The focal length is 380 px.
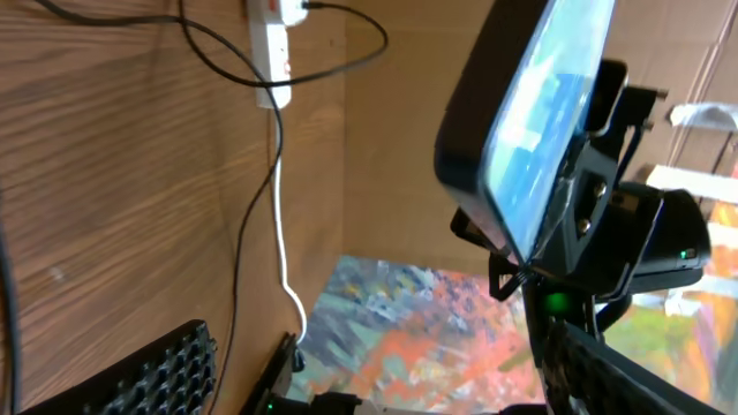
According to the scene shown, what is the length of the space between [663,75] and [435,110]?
0.453 metres

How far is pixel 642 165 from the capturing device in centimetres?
81.4

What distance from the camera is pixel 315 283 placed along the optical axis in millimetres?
827

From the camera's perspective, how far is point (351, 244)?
105.1 centimetres

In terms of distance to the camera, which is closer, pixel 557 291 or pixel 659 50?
pixel 557 291

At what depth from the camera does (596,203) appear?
0.603 feet

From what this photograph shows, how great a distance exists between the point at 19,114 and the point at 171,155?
12.7cm

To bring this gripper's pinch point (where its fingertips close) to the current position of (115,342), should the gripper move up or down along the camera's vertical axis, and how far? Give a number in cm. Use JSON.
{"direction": "down", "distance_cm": 7.6}

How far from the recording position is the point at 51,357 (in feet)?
0.819

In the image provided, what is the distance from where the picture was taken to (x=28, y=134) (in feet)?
0.723

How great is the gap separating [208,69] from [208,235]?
0.570 feet

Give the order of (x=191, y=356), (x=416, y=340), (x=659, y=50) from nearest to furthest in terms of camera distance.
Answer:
(x=191, y=356) < (x=659, y=50) < (x=416, y=340)

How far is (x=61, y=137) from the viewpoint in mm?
240

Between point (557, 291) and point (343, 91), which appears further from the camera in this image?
point (343, 91)

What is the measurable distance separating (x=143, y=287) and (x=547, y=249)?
32.1 centimetres

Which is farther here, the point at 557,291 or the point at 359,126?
the point at 359,126

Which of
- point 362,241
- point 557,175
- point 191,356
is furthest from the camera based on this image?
point 362,241

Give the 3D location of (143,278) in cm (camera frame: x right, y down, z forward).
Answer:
(-19.7, 6.1, 32.3)

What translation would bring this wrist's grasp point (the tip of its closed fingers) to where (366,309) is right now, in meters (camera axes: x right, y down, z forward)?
(-0.011, 0.277, 1.056)

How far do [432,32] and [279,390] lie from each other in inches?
29.61

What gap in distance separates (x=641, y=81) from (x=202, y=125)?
0.827 meters

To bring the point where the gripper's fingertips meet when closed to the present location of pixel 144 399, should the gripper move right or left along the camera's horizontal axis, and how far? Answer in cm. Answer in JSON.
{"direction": "left", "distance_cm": 4.2}

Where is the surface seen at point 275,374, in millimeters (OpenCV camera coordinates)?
(-153, 266, 600)

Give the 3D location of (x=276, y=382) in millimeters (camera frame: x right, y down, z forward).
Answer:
(-149, 276, 592)

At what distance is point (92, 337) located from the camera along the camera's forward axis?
0.916 feet

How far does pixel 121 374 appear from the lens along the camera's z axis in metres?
0.067

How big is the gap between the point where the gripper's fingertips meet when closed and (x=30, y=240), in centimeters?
24.7
